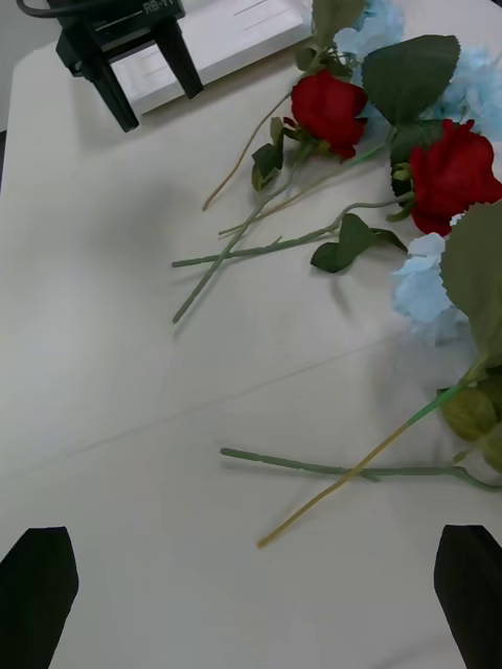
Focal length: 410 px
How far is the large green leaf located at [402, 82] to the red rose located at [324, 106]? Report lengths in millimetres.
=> 73 mm or so.
